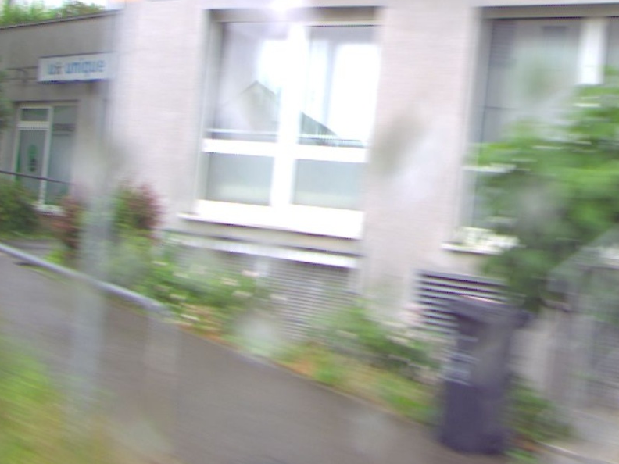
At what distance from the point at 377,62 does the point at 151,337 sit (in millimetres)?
3549

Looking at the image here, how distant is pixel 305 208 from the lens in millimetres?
8972

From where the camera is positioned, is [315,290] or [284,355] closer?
[284,355]

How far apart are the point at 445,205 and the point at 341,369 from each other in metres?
2.44

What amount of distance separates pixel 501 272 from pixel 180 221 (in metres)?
4.92

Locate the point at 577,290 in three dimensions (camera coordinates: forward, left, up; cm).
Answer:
(557, -201, -42)

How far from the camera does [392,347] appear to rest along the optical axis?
245 inches

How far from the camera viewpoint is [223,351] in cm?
654

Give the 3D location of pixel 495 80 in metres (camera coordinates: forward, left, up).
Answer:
(7.89, -1.93, 1.53)

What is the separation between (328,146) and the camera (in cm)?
922

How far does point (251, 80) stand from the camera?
10.1 m

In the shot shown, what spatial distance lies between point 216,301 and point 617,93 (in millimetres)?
3973

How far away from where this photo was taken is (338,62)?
896 centimetres

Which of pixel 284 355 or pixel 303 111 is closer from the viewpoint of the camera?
pixel 284 355

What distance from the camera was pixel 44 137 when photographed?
20978 mm

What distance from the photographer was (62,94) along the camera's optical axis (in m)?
20.0

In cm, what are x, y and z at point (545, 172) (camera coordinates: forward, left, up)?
(498, -157, 39)

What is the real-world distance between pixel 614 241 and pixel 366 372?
2304 millimetres

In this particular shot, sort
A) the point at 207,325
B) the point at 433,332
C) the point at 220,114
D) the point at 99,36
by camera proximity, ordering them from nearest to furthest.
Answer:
the point at 433,332 → the point at 207,325 → the point at 220,114 → the point at 99,36

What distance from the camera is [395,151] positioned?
8.06 m

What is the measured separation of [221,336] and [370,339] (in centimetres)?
143

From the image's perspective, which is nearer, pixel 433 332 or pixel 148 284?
pixel 433 332

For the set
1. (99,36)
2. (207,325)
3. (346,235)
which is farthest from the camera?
(99,36)
